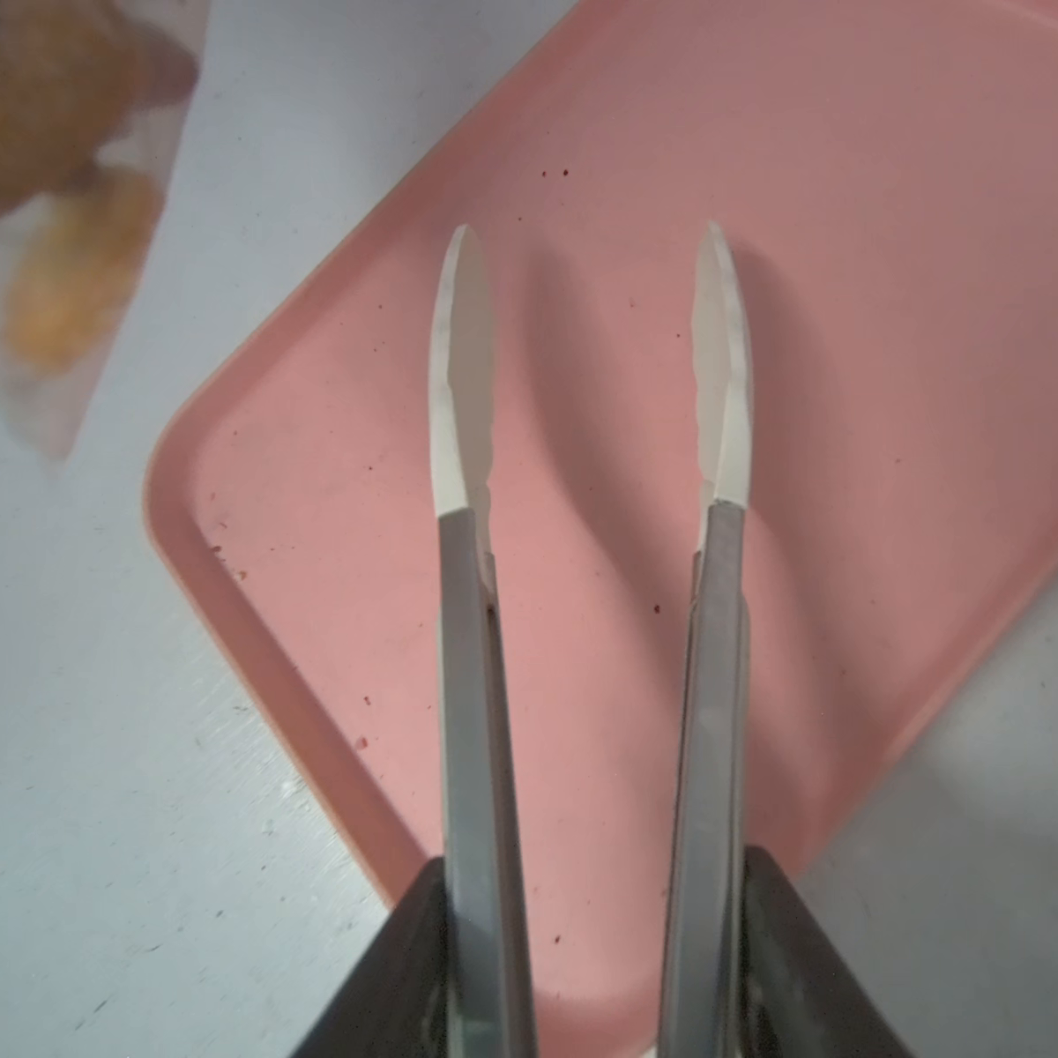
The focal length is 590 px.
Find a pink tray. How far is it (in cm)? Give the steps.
Pixel: (1024, 200)
Edges: (457, 126), (1011, 621)
Span in pixels = √((1011 - 457)² + (621 - 126)²) = 743 px
Actual span ≈ 23.0 cm
Depth = focal length × actual span / span in pixels = 590 × 23.0 / 743 = 18.3 cm
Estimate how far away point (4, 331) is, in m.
0.246
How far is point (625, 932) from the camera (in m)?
0.137
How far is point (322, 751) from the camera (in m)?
0.164
